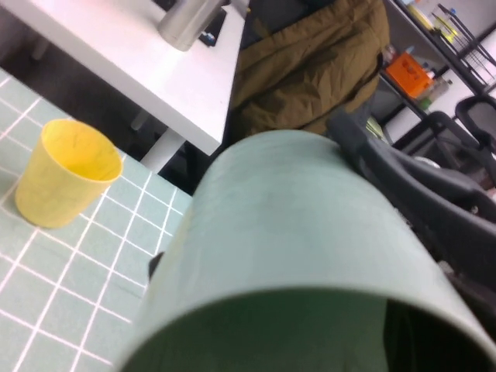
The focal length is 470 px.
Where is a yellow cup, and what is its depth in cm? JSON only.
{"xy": [65, 174], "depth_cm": 39.2}
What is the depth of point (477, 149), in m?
2.049
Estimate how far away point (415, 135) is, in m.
2.096
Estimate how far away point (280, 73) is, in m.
1.539
